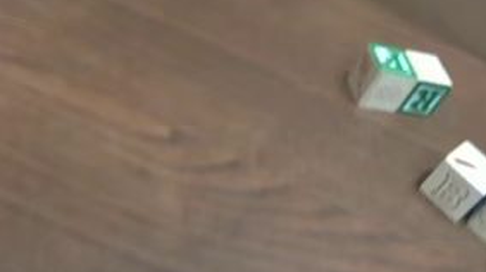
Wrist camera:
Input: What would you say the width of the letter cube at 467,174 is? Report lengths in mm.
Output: About 40 millimeters.
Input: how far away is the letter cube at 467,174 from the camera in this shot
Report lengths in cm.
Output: About 31.8 centimeters.
